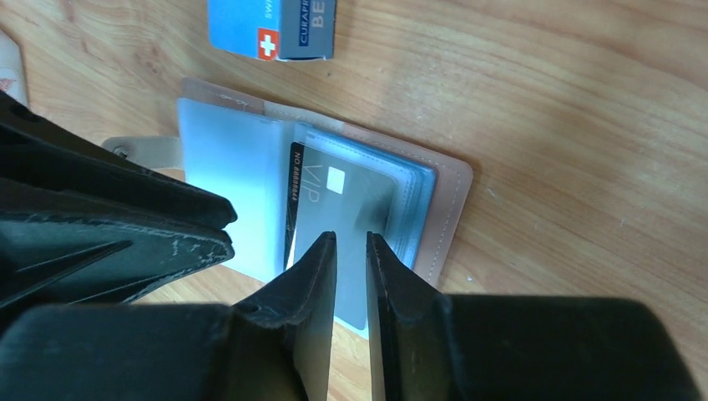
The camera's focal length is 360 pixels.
Query: How far back from the lens is the surface at (37, 342)? Tell me briefly.
Result: Approximately 32 mm.
Query: distance from camera to the surface at (390, 109)? Tell me briefly.
Result: About 146 mm from the camera.
Query: Out of the surface at (503, 69) and the surface at (311, 291), which is closer in? Tell me briefly.
Result: Pretty sure it's the surface at (311, 291).
